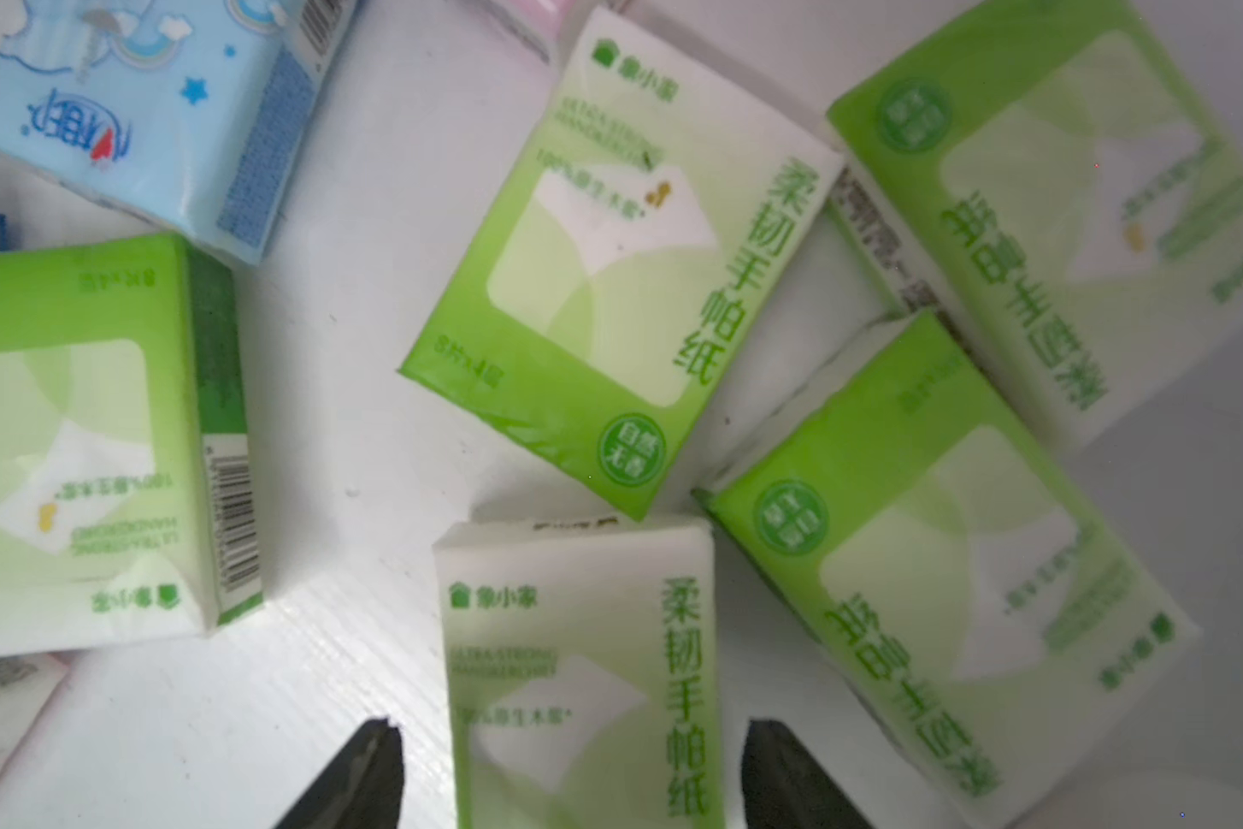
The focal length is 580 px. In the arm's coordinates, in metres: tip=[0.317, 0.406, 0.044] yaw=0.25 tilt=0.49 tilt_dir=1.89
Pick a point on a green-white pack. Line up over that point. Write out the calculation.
Green-white pack: pixel (585, 625)
Going straight down, the gripper lands at: (561, 752)
Offset right in the image ≈ 0.003 m
Offset up in the image ≈ 0.021 m
Image right, in the arm's axes = (cos(yaw), sin(yaw)) = (cos(0.25), sin(0.25)) = (0.969, 0.247)
Image up, in the arm's axes = (-sin(yaw), cos(yaw)) = (-0.247, 0.969)
Move = offset right * image right + offset up * image up = 0.003 * (0.969, 0.247) + 0.021 * (-0.247, 0.969) = (-0.002, 0.021) m
Target = tip + move = (0.317, 0.406) + (-0.002, 0.021) = (0.315, 0.427) m
Length of the move = sqrt((-0.002)^2 + 0.021^2) = 0.021 m
Already lined up (within 0.02 m)? 0.021 >= 0.02, so no
